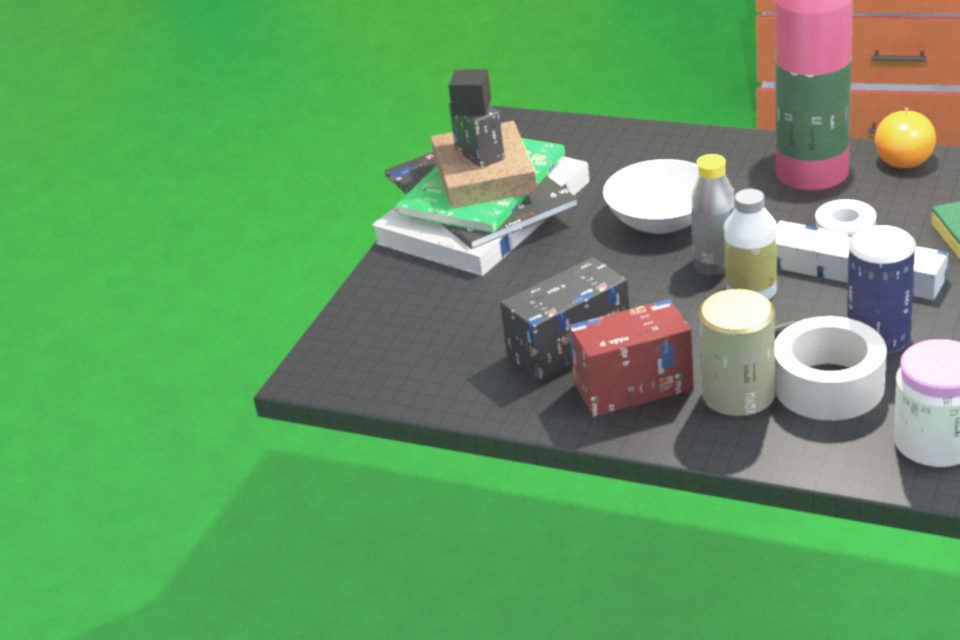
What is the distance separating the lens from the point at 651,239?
6.260 ft

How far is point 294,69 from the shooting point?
13.826 ft

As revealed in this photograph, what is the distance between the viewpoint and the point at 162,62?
434.0 centimetres

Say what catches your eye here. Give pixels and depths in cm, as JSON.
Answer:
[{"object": "box", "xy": [488, 179], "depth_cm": 190.2}]

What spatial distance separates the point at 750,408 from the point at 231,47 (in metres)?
3.027

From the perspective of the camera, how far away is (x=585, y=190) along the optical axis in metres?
2.016

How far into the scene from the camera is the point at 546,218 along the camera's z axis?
1.919m

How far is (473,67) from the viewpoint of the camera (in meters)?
4.107

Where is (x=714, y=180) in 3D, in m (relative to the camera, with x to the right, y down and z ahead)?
(0.258, -0.153, 1.773)

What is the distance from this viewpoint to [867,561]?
2.540 meters

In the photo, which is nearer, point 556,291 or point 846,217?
point 556,291

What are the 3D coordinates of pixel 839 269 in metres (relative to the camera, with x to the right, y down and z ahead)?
(0.398, -0.056, 1.786)

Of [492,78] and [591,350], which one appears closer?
[591,350]

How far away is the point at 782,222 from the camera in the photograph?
6.046 feet

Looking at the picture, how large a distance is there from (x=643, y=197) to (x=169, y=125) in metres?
2.309

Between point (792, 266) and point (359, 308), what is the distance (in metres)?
0.495

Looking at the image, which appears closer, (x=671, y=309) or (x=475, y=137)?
(x=671, y=309)

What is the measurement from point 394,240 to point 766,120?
178.4 cm
